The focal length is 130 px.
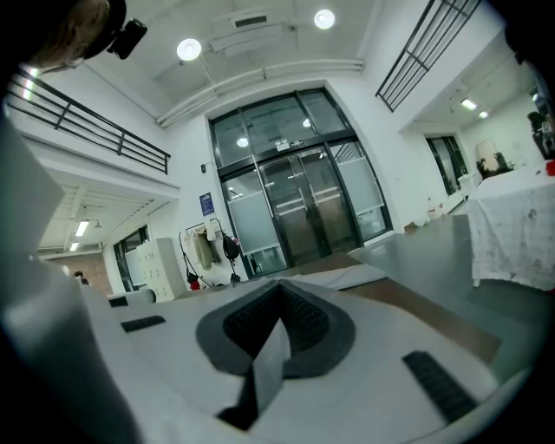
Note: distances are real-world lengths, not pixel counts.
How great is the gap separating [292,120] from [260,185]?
1910 mm

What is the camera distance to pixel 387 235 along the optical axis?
8.033 ft

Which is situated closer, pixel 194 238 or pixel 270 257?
pixel 194 238

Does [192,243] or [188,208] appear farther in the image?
[188,208]

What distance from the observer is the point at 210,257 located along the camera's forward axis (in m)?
2.127

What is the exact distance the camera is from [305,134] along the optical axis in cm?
279.6

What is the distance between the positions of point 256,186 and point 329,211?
164.4 centimetres

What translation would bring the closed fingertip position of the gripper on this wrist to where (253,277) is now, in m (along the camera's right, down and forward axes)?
(-0.564, 1.280, 2.601)

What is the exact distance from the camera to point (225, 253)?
2.119 metres

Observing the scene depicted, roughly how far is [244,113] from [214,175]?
201.3 centimetres

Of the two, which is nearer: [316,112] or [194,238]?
[194,238]

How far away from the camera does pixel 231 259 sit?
2243 mm

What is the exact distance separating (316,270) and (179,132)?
14.405 ft

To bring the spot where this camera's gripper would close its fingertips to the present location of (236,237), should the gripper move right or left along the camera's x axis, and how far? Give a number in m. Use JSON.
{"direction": "left", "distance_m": 0.937}

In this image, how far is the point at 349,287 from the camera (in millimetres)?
368

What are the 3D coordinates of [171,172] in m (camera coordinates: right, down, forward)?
(-2.705, -1.116, 2.627)

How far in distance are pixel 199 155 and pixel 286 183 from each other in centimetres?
211.6

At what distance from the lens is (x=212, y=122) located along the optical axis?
300.3cm

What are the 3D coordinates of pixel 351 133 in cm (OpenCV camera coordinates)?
(172.3, -200.1, 258.2)

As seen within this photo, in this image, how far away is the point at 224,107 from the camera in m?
2.717

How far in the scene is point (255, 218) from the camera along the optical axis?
9.102 ft

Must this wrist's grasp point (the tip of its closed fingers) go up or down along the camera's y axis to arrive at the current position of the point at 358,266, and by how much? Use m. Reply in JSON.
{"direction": "down", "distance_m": 0.155}

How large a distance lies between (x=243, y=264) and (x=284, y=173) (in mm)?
2153

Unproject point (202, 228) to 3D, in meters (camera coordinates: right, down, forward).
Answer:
(-1.393, 0.213, 2.164)

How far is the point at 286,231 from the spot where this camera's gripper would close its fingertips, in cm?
259.3
